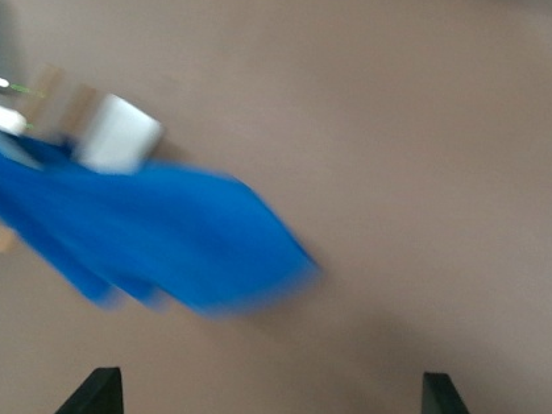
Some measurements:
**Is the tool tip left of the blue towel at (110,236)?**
no

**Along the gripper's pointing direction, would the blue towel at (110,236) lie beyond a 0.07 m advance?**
yes

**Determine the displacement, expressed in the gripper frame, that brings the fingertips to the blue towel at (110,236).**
0.102 m left, 0.022 m up, 0.130 m forward

